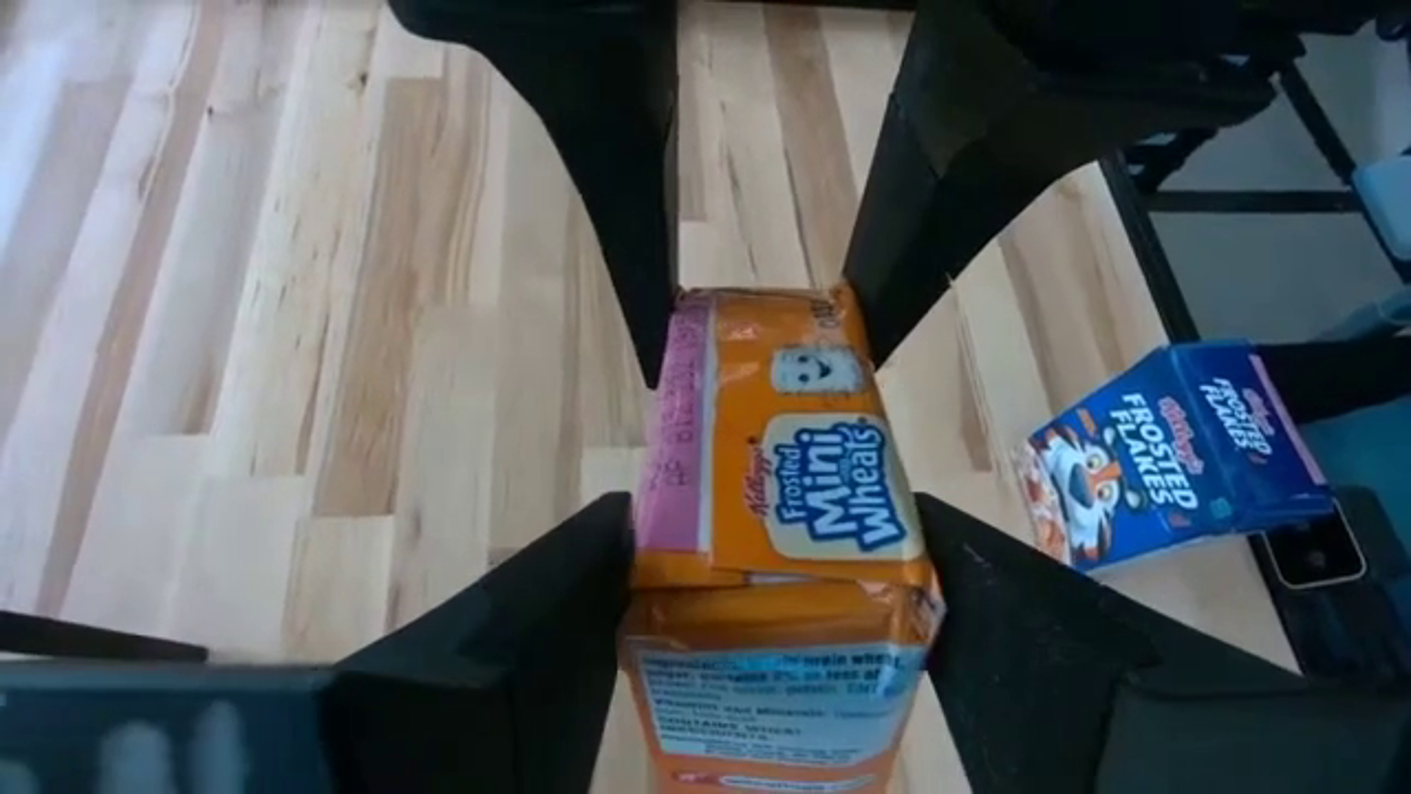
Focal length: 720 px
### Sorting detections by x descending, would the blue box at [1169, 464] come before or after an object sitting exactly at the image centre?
before

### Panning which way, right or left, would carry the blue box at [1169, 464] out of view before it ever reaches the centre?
left

